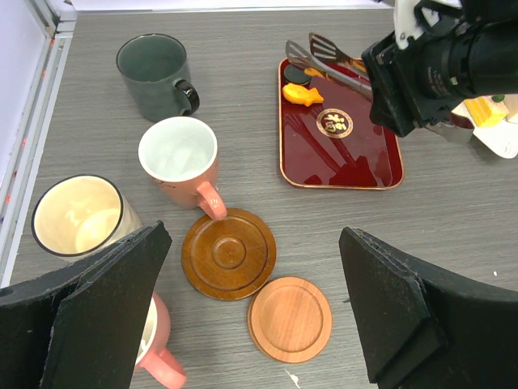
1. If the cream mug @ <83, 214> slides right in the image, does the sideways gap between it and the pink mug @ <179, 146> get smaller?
yes
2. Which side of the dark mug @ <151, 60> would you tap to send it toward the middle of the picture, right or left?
left
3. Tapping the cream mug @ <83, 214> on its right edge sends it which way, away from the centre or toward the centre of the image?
away from the centre
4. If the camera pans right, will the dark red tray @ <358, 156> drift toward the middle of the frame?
yes
